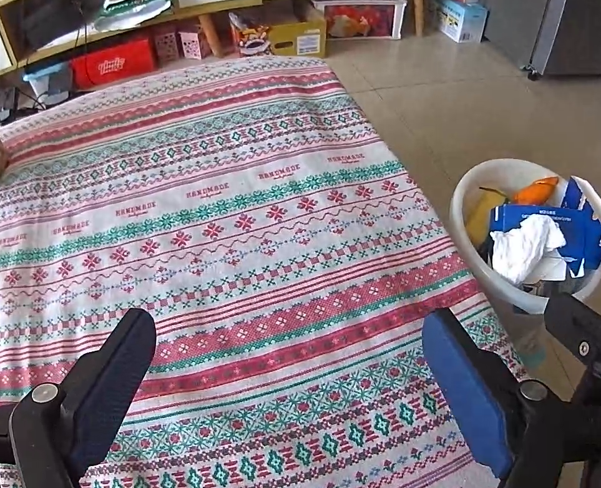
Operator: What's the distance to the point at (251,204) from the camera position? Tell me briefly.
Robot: Roughly 344 mm from the viewpoint.
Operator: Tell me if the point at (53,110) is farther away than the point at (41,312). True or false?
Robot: True
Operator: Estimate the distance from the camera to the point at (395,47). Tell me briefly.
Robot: Somewhere near 1200 mm.
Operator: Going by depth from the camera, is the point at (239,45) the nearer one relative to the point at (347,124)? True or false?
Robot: False
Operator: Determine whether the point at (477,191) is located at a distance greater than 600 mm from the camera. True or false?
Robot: False
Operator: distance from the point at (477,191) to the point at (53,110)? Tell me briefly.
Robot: ~556 mm
